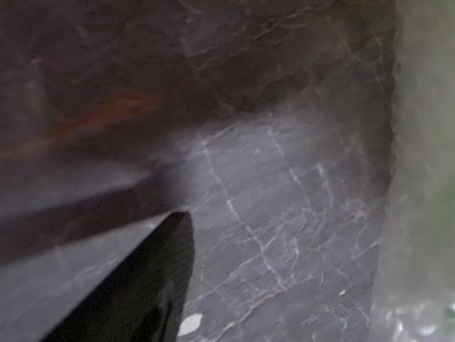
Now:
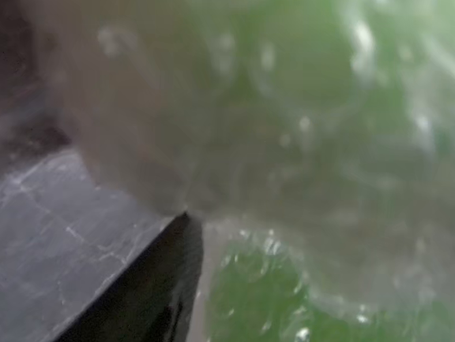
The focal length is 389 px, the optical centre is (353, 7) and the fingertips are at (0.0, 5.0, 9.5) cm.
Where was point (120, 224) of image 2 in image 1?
[271, 208]
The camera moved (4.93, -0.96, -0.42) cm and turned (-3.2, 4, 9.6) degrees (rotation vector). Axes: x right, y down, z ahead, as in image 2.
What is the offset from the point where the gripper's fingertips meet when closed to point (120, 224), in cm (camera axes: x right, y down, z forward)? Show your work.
Same point in image 1: (271, 208)
Lens distortion: small
With the camera's turn undone = (271, 208) rotated by (3.2, -4, -9.6) degrees = (278, 197)
Shift in x = 278 − 120 = 158 px
Pixels from centre = 278 − 353 = -75 px
Depth = (focal length × move right − pixels from centre × move ahead) ÷ shift = (389 × 4.93 − (-75) × (-0.42)) ÷ 158 = (1917.77 − 31.5) ÷ 158 = 1886.27 ÷ 158 = 11.9 cm
Right of the camera ≈ -7.1 cm
Down from the camera ≈ 6.2 cm
From the fingertips = (right, down, depth) − fingertips = (-7.1, 6.2, 11.9) − (0.0, 5.0, 9.5) = (-7.1, 1.2, 2.4) cm
Between the fingers? no
